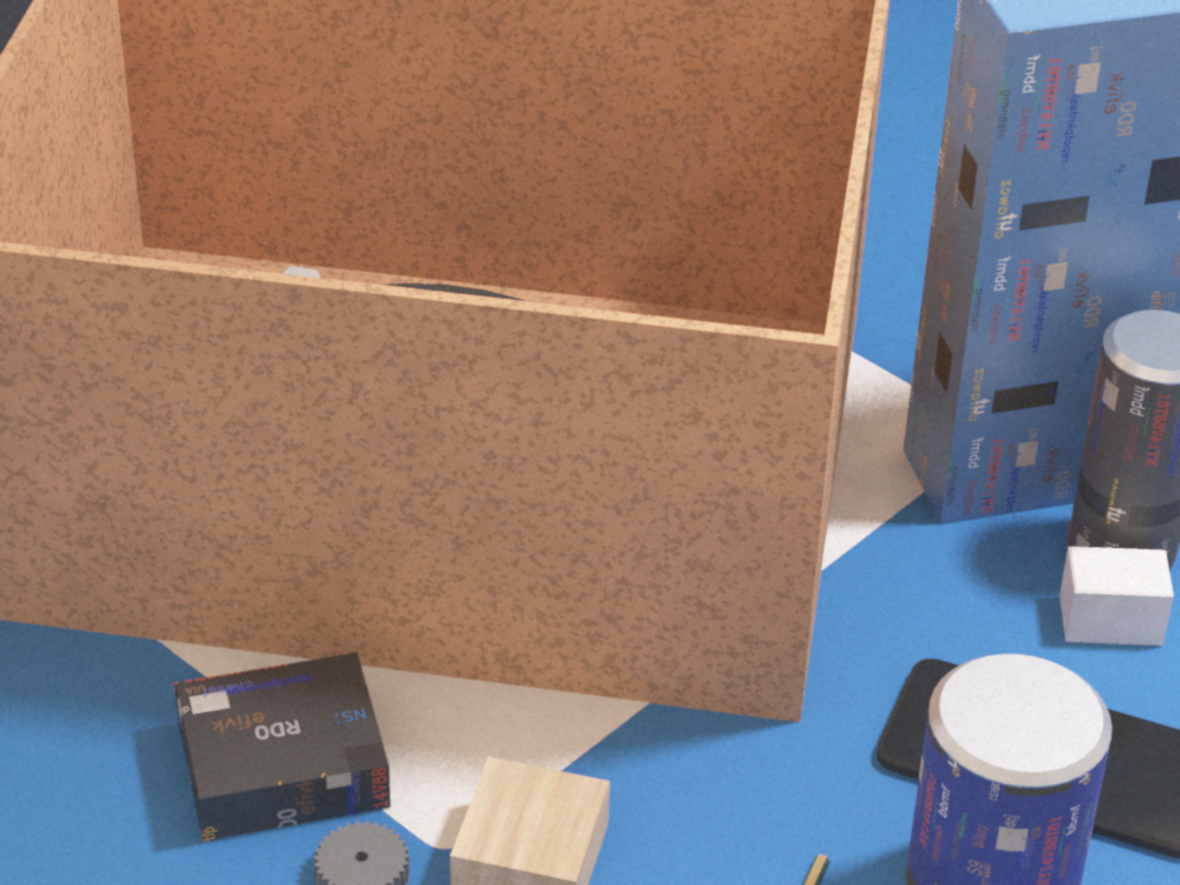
1. I want to know how far the can at pixel x=1133, y=441 is from the block at pixel x=530, y=827.
1. 0.34 metres
2. 0.10 metres
3. 0.19 metres
1.
2. What's the distance between the surface at x=272, y=244 and the box at pixel x=281, y=745?
1. 0.39 metres
2. 0.68 metres
1.
3. I'd like to know which is nearer the camera: the surface at x=661, y=312 or the block at pixel x=530, y=827.
1. the surface at x=661, y=312
2. the block at pixel x=530, y=827
2.
4. What's the camera's distance to the box at pixel x=281, y=745?
1. 1.21 metres
2. 2.63 metres
3. 0.56 metres
4. 0.26 metres
1.
